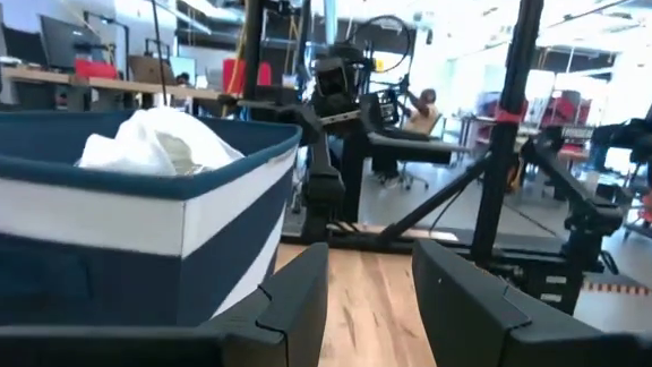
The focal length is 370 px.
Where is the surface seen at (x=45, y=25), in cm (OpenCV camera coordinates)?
(-252.5, -142.4, 342.8)

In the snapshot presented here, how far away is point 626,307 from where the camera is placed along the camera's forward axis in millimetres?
2066

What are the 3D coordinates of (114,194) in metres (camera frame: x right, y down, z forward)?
(-0.100, 0.005, 0.177)

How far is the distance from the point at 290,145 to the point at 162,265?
21.8 cm

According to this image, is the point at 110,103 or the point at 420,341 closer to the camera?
the point at 420,341

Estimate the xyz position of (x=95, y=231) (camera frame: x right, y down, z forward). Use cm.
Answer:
(-11.4, 2.4, 18.4)

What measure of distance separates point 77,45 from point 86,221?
14.132 feet

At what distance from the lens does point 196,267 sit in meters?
0.205

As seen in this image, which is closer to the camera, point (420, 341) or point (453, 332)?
point (453, 332)

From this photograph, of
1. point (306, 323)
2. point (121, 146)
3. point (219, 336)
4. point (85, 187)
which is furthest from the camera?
point (121, 146)

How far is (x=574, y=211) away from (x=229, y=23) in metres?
4.967

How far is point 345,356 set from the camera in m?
0.432

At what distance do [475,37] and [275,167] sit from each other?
5.386 meters

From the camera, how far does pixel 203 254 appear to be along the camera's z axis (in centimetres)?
21.0

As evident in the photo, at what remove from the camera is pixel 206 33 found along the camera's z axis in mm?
4753

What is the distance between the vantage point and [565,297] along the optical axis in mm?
835

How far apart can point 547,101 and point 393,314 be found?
5.418 metres

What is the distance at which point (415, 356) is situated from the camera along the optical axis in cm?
44.2

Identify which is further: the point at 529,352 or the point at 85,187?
the point at 85,187

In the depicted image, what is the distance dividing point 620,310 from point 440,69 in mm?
3581

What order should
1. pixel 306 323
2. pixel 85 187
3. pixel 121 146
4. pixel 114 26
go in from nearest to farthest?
pixel 306 323
pixel 85 187
pixel 121 146
pixel 114 26

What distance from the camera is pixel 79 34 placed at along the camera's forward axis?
11.981 feet

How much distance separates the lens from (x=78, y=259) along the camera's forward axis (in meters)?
0.190
